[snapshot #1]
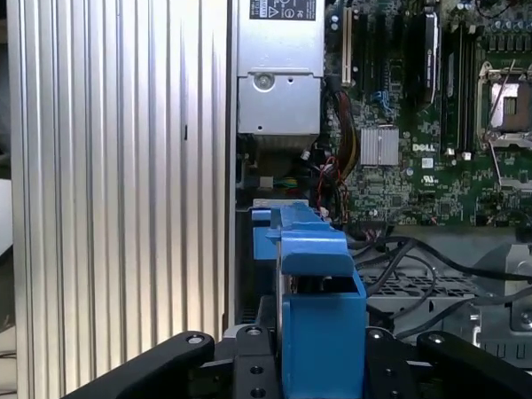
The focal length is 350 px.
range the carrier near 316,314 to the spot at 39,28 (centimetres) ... 50.1
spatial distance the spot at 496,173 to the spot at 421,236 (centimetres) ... 11.5
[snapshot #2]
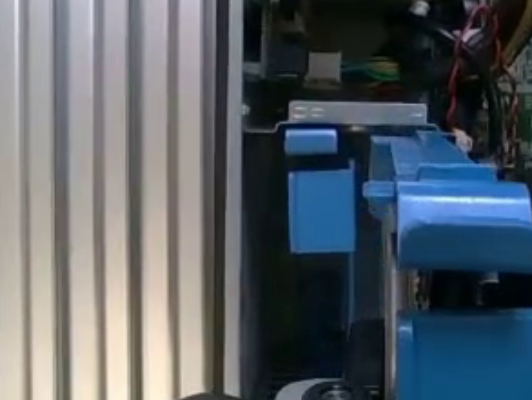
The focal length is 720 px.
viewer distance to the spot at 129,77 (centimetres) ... 38.6
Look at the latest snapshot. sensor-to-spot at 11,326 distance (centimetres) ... 40.5
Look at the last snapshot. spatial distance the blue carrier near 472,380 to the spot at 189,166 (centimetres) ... 30.4
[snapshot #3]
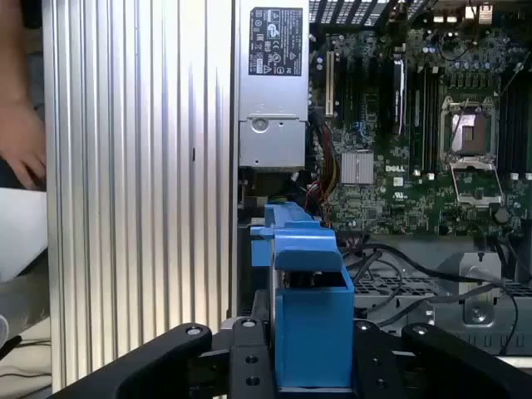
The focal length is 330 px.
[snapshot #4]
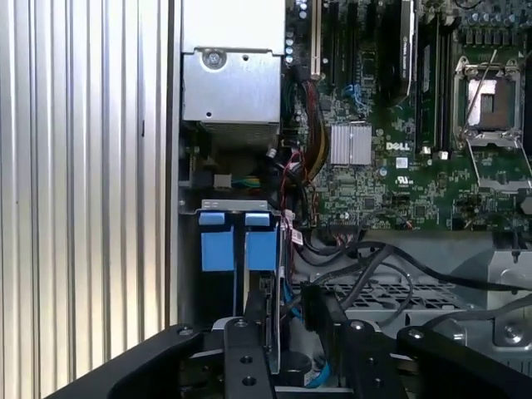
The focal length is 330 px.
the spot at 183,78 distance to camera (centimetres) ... 20.8
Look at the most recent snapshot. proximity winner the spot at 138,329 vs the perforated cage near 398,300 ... perforated cage near 398,300
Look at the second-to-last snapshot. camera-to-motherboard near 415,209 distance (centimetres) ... 46.2
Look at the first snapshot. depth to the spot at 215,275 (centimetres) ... 43.3
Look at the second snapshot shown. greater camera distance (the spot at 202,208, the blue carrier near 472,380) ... spot at 202,208
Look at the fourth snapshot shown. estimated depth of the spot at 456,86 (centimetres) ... 36.4
